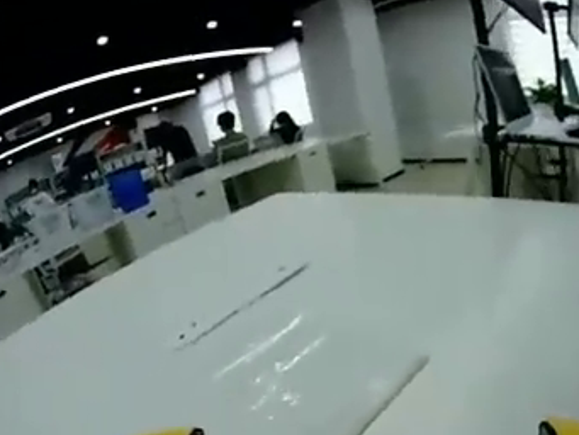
Find which of point 150,112 and point 206,318 lies farther from the camera.
point 150,112
Please give distance of point 335,67 from point 206,318.
15.4 feet
In this picture, how far from the camera is point 267,109?
20.4 feet
please estimate depth for point 545,344
1.0 feet
I'm checking: point 398,92 further than 7 feet from the camera?
yep
Does point 500,406 lie farther from the camera than point 335,67?
nope
